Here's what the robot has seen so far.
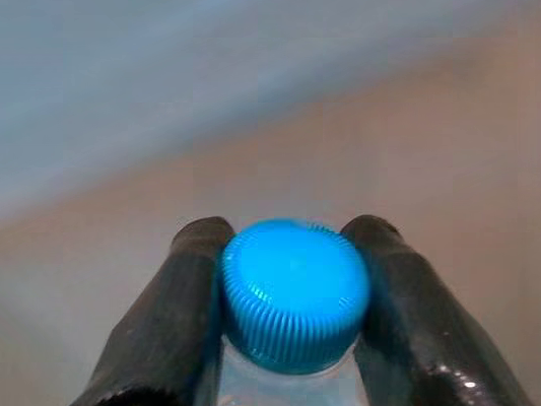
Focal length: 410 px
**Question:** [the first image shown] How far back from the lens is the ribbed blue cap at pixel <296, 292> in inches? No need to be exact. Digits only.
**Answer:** 3

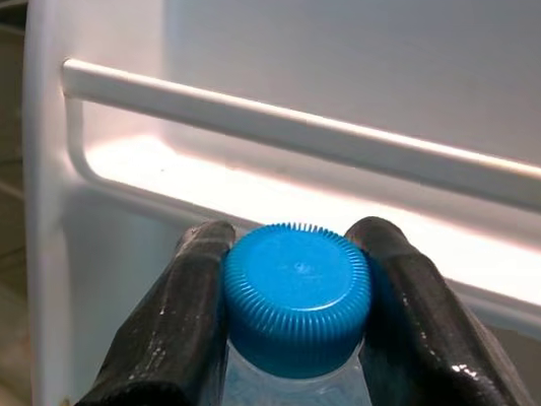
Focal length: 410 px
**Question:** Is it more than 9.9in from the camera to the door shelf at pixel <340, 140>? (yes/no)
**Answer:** No.

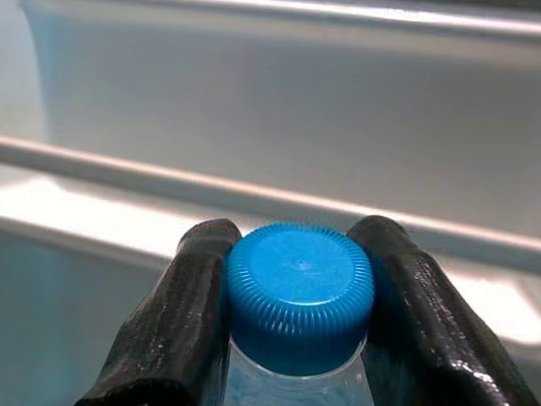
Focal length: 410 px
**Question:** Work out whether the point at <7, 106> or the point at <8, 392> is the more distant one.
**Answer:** point at <8, 392>

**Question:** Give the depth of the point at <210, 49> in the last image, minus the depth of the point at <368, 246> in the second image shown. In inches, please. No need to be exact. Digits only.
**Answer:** 6

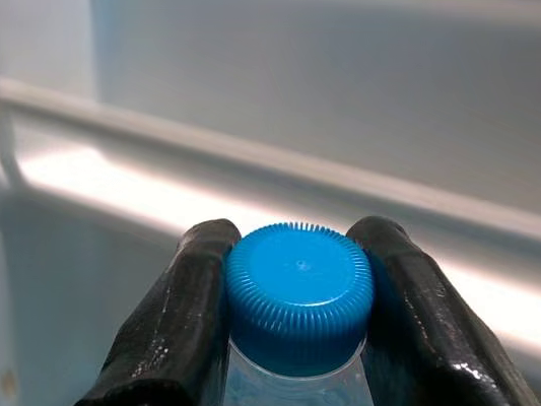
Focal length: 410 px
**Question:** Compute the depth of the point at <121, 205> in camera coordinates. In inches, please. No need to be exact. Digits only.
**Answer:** 8

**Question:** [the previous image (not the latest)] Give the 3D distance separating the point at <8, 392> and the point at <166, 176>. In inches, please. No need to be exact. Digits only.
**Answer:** 9

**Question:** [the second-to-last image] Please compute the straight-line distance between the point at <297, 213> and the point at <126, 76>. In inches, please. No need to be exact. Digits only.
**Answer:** 6

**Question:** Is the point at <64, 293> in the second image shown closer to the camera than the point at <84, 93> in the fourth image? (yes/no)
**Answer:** Yes.

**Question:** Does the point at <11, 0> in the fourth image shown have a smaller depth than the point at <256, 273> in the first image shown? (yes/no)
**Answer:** No.

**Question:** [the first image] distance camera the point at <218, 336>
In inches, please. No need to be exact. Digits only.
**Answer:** 3

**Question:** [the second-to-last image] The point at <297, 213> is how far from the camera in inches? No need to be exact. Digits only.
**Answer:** 8

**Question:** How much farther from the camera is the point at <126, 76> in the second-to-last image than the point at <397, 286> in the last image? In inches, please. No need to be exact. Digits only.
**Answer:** 7

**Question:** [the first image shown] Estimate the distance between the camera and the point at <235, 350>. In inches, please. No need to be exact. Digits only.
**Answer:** 3

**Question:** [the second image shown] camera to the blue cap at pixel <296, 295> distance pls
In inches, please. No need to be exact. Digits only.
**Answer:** 3

